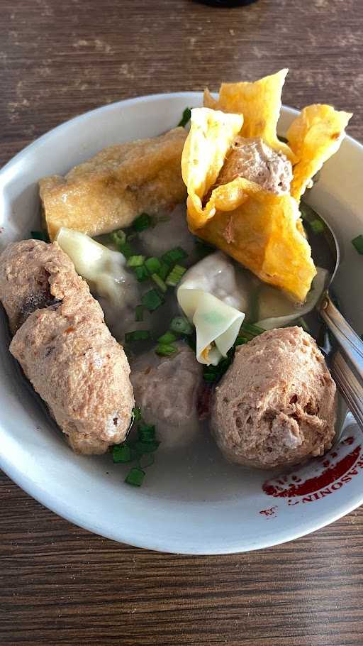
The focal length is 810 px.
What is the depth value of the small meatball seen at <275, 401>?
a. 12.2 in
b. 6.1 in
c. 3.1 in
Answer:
a
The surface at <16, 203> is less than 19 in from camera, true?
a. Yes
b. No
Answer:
a
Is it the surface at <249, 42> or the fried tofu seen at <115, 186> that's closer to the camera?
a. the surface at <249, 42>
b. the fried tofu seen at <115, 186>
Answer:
b
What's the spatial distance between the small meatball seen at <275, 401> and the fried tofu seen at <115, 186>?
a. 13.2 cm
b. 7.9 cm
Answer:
a
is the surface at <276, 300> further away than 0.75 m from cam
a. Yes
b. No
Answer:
b
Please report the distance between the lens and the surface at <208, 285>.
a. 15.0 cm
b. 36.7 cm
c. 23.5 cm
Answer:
b
